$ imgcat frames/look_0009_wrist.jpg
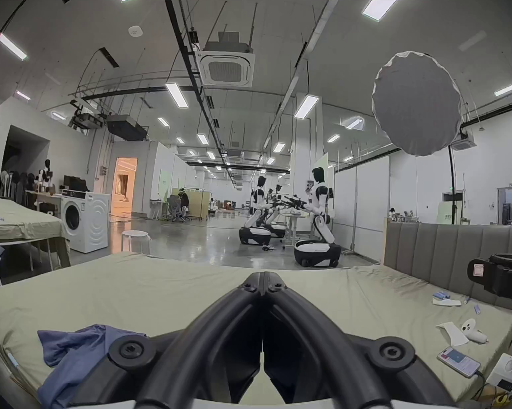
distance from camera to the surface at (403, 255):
1.0m.
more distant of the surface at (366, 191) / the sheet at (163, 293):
The surface at (366, 191).
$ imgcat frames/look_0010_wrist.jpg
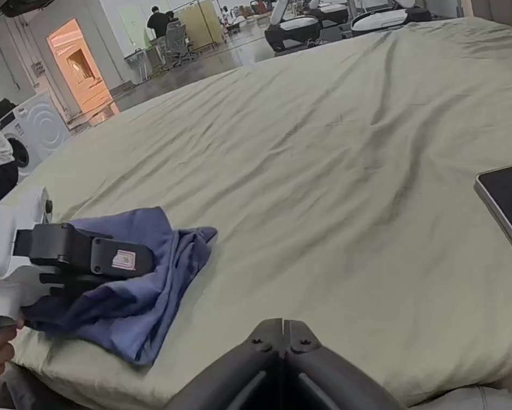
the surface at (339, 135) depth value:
0.4m.
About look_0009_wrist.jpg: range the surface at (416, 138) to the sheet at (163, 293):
1.9m.
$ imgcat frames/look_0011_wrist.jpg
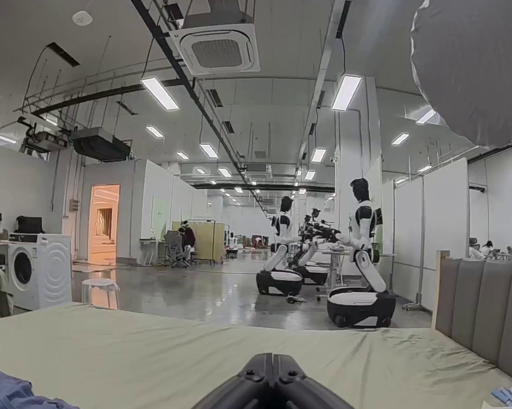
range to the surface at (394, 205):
4.2m.
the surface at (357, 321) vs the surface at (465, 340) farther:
The surface at (357, 321).
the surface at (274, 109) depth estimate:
7.6m.
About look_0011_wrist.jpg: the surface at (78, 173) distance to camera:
7.1m.
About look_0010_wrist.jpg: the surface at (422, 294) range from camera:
0.2m.
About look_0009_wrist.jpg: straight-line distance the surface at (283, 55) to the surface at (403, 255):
5.6m.
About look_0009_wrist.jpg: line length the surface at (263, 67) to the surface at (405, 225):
5.9m.
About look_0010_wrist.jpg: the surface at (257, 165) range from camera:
0.4m.
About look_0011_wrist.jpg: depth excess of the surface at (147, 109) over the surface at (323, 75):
2.3m.
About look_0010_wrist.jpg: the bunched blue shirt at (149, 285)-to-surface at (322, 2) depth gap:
4.2m.
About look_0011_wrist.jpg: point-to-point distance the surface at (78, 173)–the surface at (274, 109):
6.1m.
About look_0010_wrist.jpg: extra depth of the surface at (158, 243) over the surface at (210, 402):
0.2m.
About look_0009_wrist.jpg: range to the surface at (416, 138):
1.1m.
